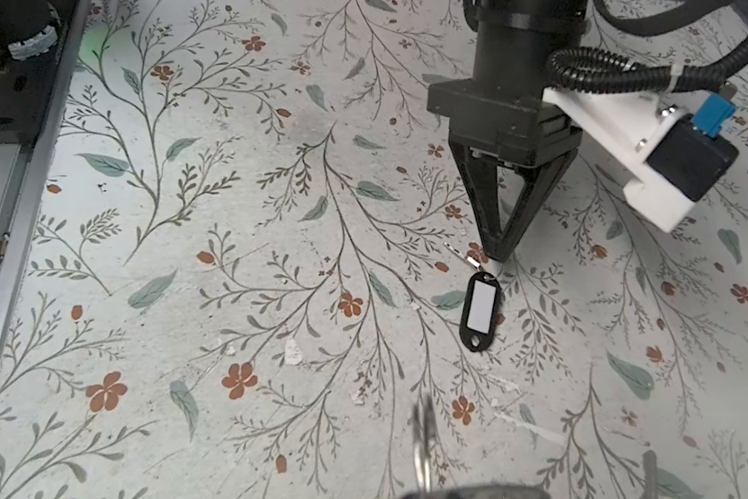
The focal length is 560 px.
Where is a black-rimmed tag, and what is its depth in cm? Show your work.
Position in the image: (482, 296)
Edge pixels: (472, 351), (488, 273)
Apparent size = sqrt((488 - 472)^2 + (351 - 273)^2) = 80 px
True size: about 5.0 cm
Distance = focal length * true size / apparent size = 560 * 5.0 / 80 = 35.0 cm
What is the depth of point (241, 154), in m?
0.396
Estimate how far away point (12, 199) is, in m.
0.346
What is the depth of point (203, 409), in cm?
28.8
